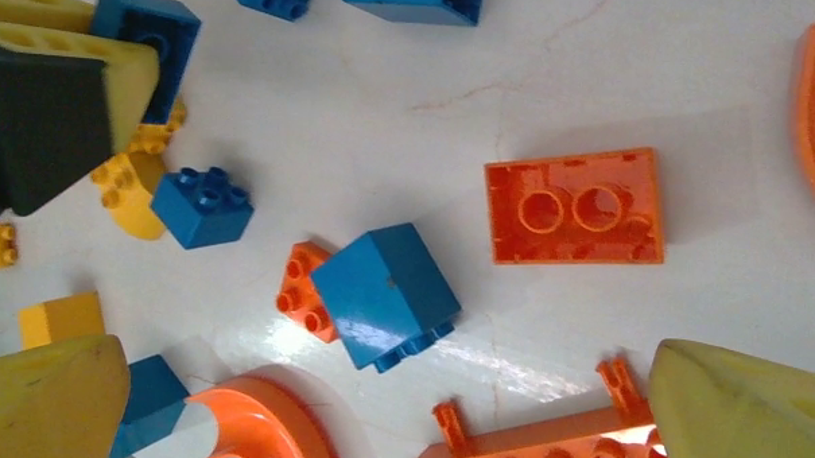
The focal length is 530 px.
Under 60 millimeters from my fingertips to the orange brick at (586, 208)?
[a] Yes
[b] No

[b] No

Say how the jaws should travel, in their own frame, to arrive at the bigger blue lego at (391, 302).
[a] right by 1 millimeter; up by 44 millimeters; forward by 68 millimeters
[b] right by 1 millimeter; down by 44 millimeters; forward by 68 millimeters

[b] right by 1 millimeter; down by 44 millimeters; forward by 68 millimeters

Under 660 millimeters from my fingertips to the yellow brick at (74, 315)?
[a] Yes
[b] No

[a] Yes

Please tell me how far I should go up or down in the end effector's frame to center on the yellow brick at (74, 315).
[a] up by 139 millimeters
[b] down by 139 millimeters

[b] down by 139 millimeters

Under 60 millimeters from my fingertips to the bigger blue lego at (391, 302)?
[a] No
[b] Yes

[a] No

